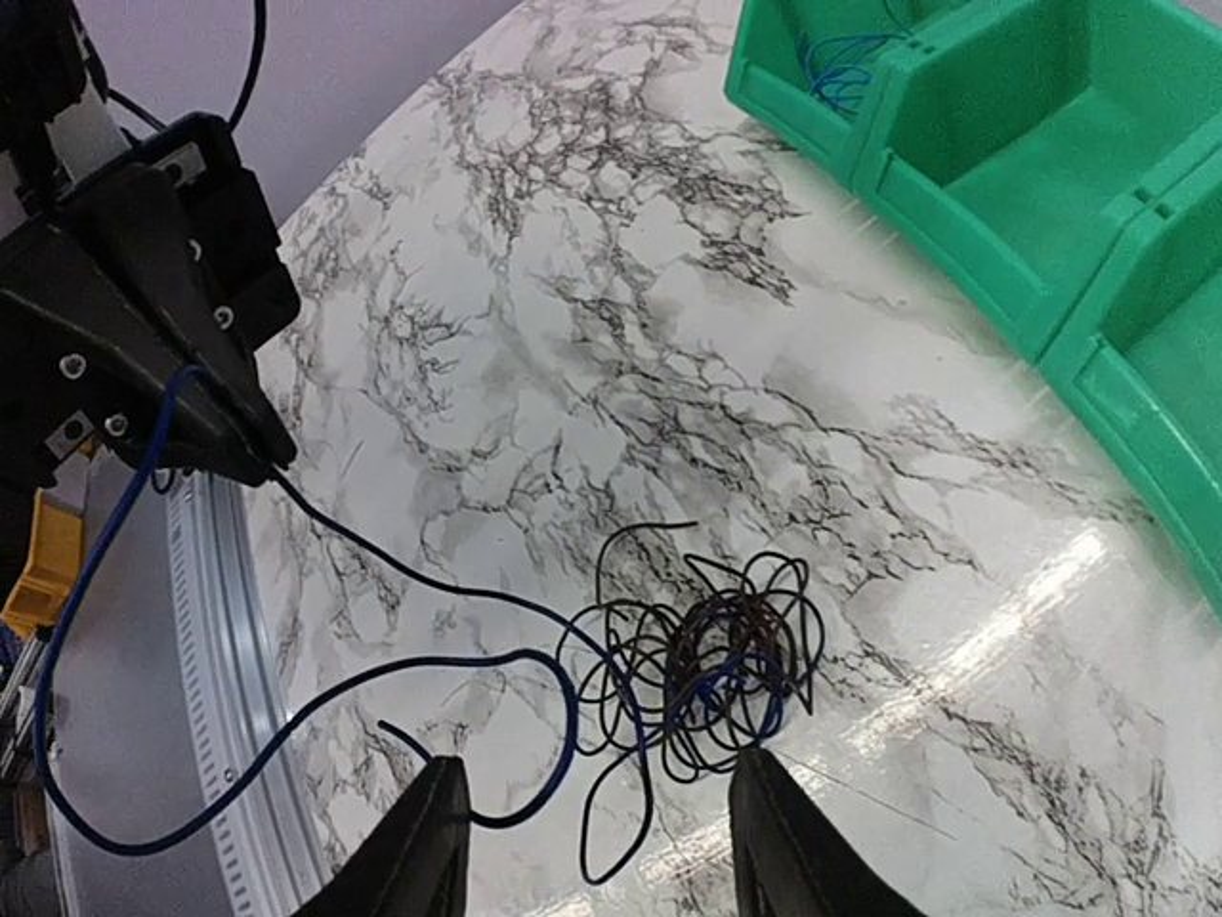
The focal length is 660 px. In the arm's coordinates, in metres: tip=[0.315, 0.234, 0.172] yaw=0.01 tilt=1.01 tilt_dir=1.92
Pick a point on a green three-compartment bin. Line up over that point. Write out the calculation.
Green three-compartment bin: pixel (1033, 138)
Spot straight below the gripper: (803, 761)
Offset right in the image ≈ 0.175 m
Offset up in the image ≈ 0.262 m
Image right, in the arm's axes = (cos(yaw), sin(yaw)) = (cos(0.01), sin(0.01)) = (1.000, 0.010)
Image up, in the arm's axes = (-sin(yaw), cos(yaw)) = (-0.010, 1.000)
Move = offset right × image right + offset up × image up = 0.175 × (1.000, 0.010) + 0.262 × (-0.010, 1.000) = (0.172, 0.264) m
Target = tip + move = (0.315, 0.234) + (0.172, 0.264) = (0.487, 0.498) m
Length of the move = √(0.172² + 0.264²) = 0.315 m
Lined up before moving (within 0.02 m)? 0.315 ≥ 0.02, so no
